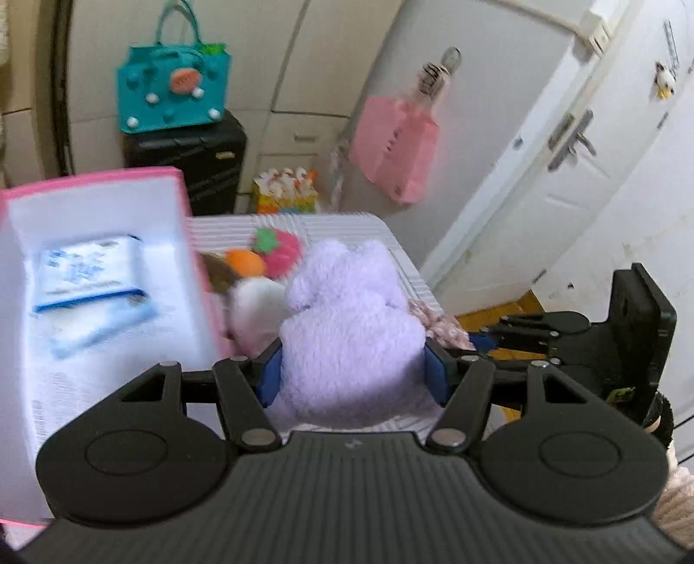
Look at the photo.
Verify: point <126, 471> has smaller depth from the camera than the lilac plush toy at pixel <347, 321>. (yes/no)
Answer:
Yes
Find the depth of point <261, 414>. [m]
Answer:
0.069
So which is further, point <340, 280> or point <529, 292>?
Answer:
point <529, 292>
